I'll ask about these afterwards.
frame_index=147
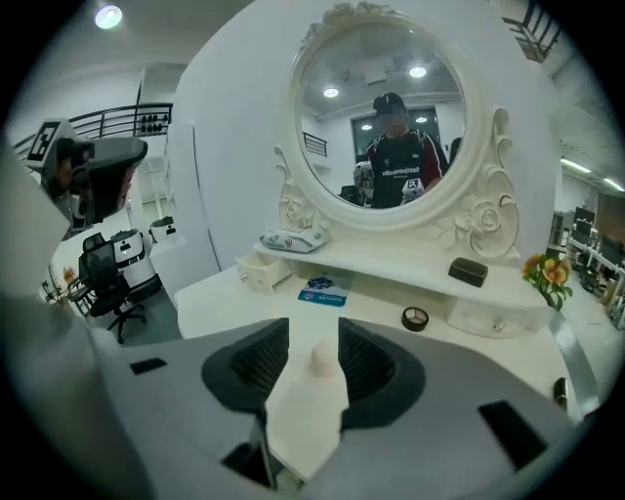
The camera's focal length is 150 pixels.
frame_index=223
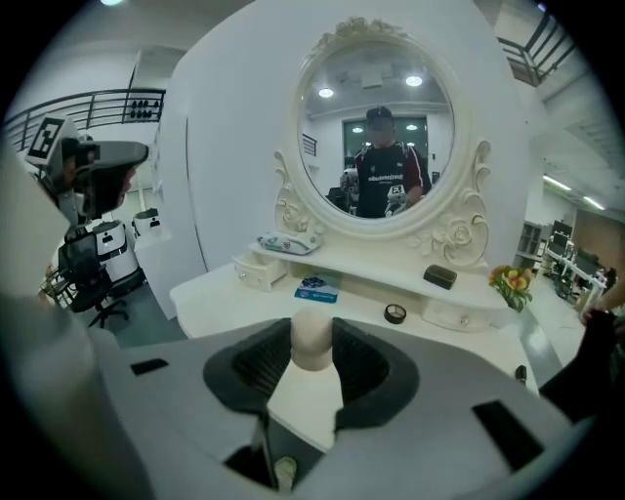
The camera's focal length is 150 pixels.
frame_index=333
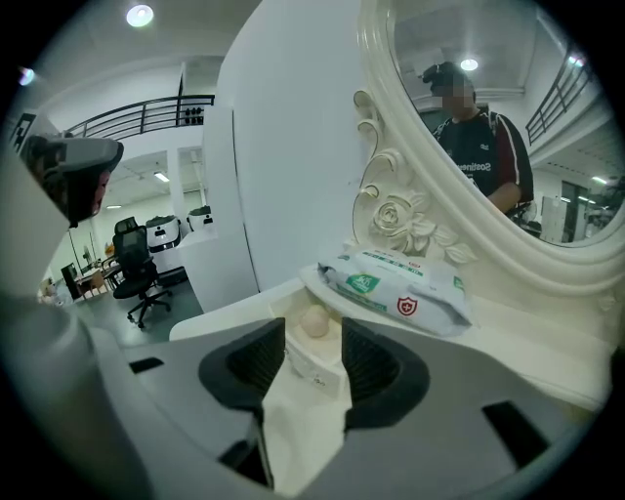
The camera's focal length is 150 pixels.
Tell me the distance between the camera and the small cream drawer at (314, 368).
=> That's 12.9 cm.
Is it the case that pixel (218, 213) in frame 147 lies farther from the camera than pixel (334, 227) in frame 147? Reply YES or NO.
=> YES.
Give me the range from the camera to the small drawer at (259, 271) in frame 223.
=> Its depth is about 38.3 cm.
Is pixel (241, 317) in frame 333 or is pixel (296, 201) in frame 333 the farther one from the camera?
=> Pixel (296, 201) in frame 333, I'd say.
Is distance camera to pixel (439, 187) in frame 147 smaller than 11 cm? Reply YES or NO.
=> NO.
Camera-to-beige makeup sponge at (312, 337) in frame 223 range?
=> I'd estimate 9.7 cm.
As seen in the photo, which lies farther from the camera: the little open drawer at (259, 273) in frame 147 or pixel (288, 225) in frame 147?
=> Probably pixel (288, 225) in frame 147.
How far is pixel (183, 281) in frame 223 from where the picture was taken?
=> Somewhere near 117.2 cm.
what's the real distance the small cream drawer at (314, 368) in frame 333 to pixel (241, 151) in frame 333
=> ~123.1 cm
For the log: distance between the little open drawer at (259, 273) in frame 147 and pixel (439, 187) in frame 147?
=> Roughly 45.3 cm in a straight line.
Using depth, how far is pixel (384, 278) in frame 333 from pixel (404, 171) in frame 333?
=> The distance is about 16.5 cm.
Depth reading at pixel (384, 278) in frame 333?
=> About 14.1 cm.
